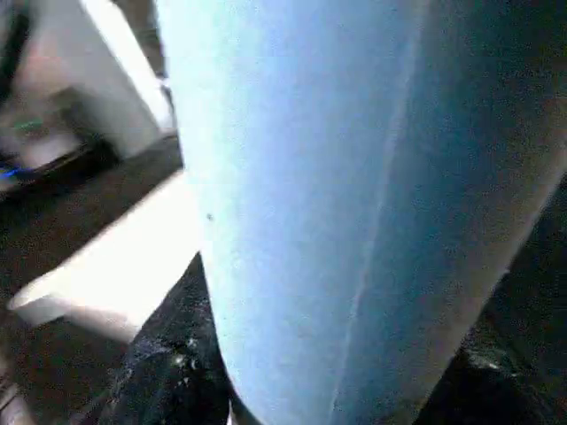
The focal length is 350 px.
More than 40 millimetres between the camera and the spot at 330,357? (yes/no)
yes
Which is closer to the camera if you compare the leg at pixel 354,196 and the spot at 455,407?
the leg at pixel 354,196
From this vantage point, how far off is the spot at 288,40? Give it in millimetres. No need to be exact. Say it as you would aloud.
thirty-four millimetres
How far does the spot at 319,356 lie from the point of view of this shot? Give it in millimetres. No need to be exact. Say it as you would aloud.
fifty-four millimetres
Compare the spot at 430,227 with the spot at 236,366: which one is closer to the camera?
the spot at 430,227
I'd like the distance from the camera to the spot at 368,208. Give it in millimetres. No need to be exact. Say it as you would aloud.
forty millimetres
